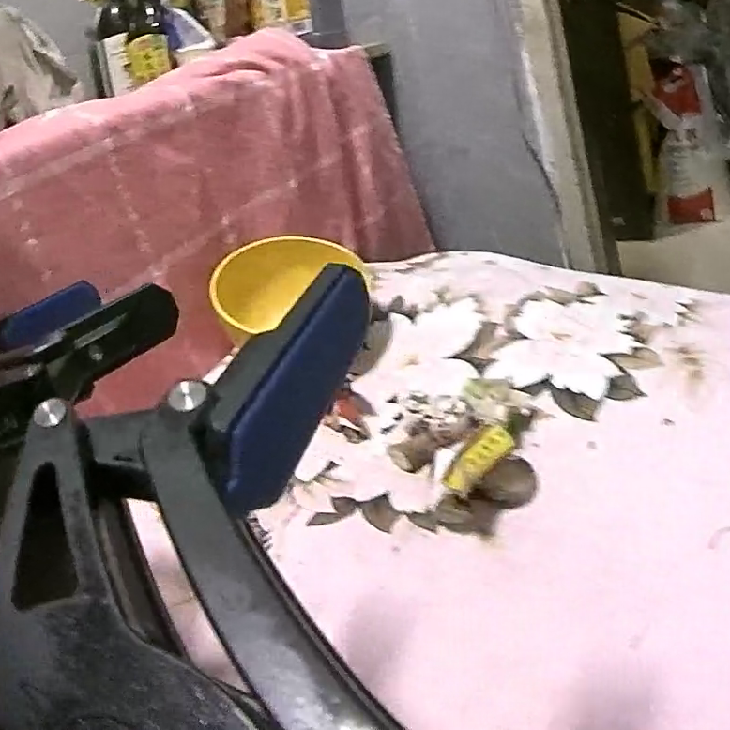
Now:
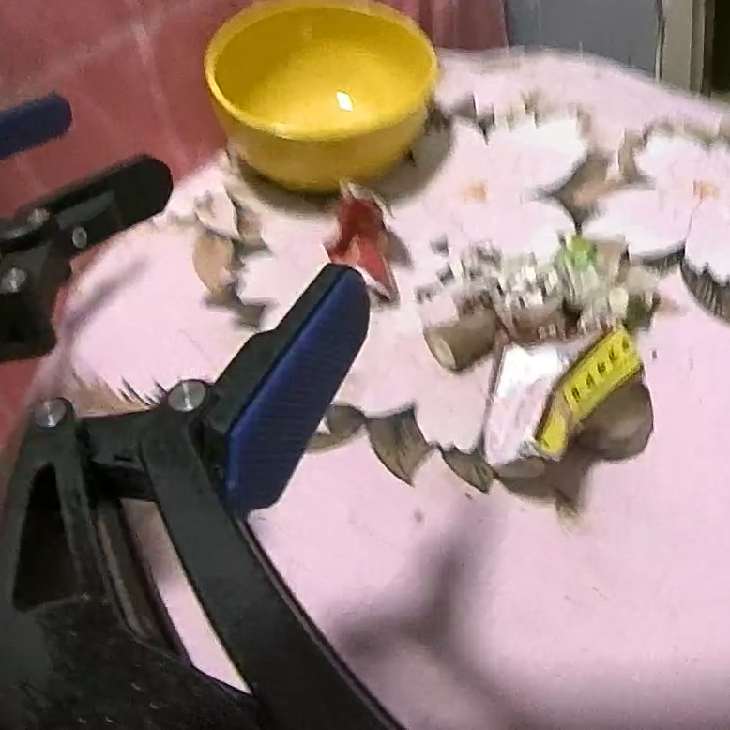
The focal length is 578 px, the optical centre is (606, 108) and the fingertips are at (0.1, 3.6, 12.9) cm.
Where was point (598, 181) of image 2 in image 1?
[490, 341]
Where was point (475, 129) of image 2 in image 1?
[405, 319]
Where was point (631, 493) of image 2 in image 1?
[526, 524]
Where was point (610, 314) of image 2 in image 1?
[498, 421]
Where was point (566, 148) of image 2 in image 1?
[468, 322]
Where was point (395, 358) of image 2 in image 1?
[372, 469]
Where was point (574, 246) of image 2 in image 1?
[475, 384]
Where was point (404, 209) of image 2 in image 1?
[366, 380]
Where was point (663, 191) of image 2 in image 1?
[534, 341]
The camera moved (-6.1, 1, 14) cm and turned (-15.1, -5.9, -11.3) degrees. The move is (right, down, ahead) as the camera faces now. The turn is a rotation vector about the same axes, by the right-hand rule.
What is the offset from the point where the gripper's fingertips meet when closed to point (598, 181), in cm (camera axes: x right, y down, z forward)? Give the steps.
Same point in image 1: (490, 341)
Lens distortion: too large to triangulate
Estimated depth: about 30.3 cm
Right of the camera = (x - centre x) * depth / focal length = (598 - 606) * 30.3 / 578 = -0.4 cm
Down from the camera = (y - centre y) * depth / focal length = (181 - 108) * 30.3 / 578 = 3.8 cm
From the fingertips = (right, down, depth) - fingertips = (-0.4, 3.8, 30.3) - (0.1, 3.6, 12.9) = (-0.5, 0.2, 17.4) cm
Between the fingers? no
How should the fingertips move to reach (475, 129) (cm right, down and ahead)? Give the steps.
Same point in image 1: (405, 319)
Lens distortion: too large to triangulate
Estimated depth: about 35.3 cm
Right of the camera: about -8.2 cm
Down from the camera: about 1.4 cm
From the fingertips = (right, down, depth) - fingertips = (-8.2, 1.4, 35.3) - (0.1, 3.6, 12.9) = (-8.3, -2.2, 22.4) cm
Between the fingers? no
